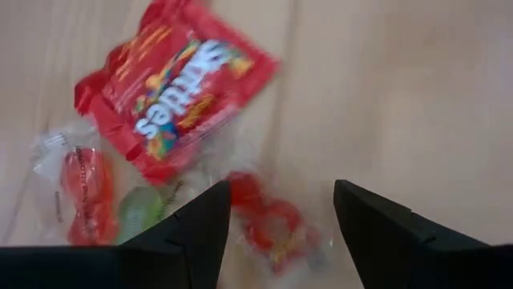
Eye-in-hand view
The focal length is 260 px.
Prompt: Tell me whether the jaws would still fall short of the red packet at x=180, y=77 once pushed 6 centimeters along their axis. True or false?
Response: False.

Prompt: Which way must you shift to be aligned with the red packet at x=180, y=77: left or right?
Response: Easy: left.

